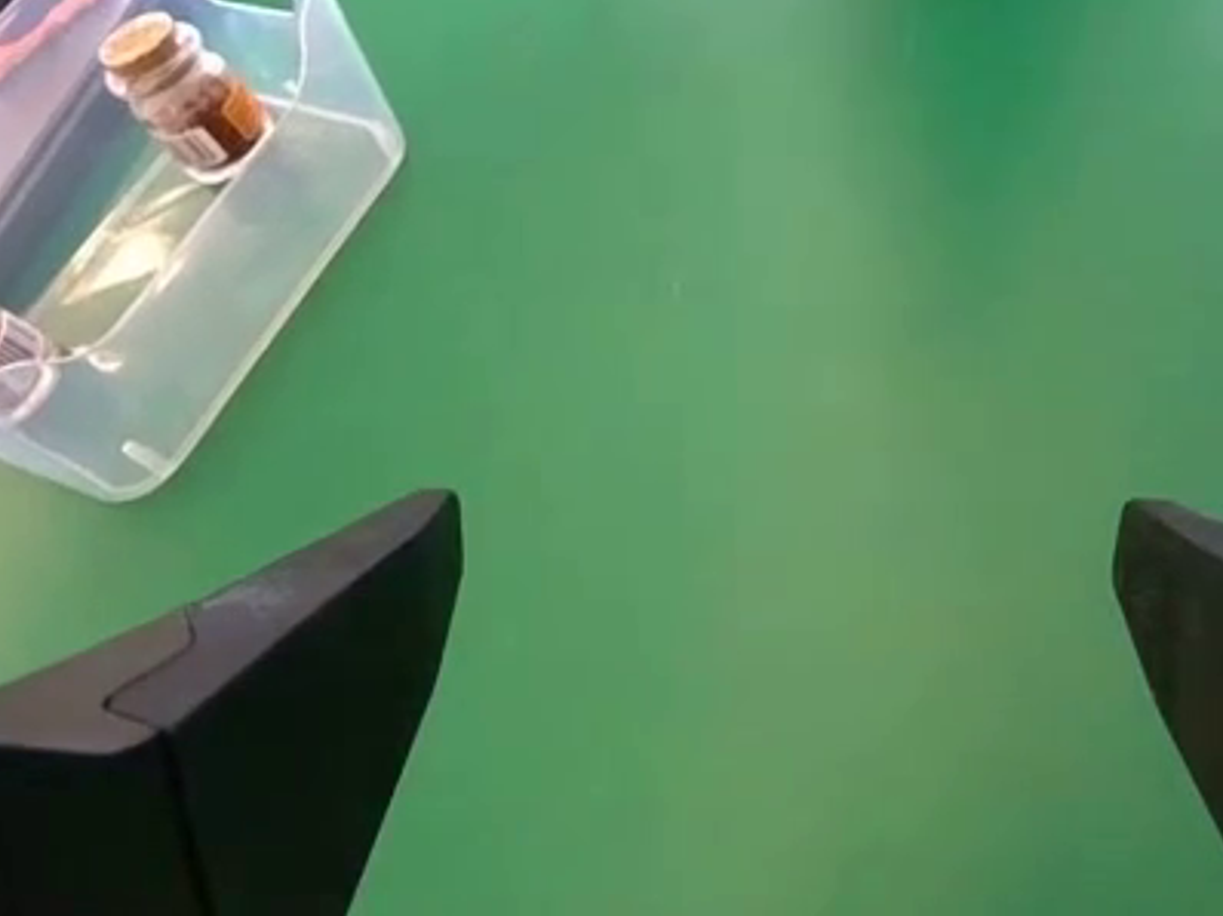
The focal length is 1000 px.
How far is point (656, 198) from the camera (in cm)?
34.9
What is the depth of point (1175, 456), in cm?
25.8
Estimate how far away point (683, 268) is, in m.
0.33
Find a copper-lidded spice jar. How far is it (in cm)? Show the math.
Pixel: (192, 102)
Edges: (147, 124), (217, 59)
Span in pixels = √((217 - 147)² + (124 - 59)²) = 96 px
True span ≈ 3.7 cm
Distance from the camera = focal length · true span / span in pixels = 1000 · 3.7 / 96 = 38.5 cm
